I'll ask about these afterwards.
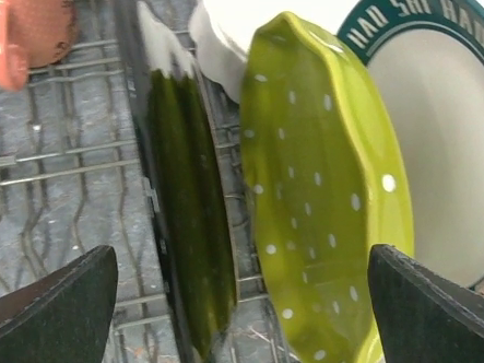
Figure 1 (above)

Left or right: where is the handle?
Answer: left
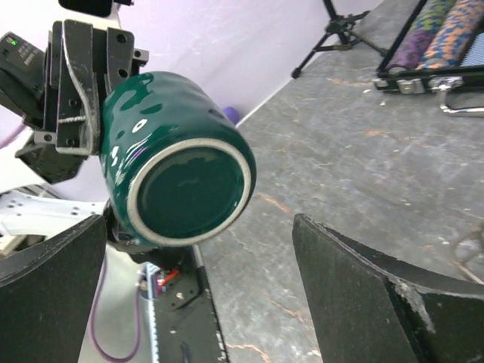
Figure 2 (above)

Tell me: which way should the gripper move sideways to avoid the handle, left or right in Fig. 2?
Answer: left
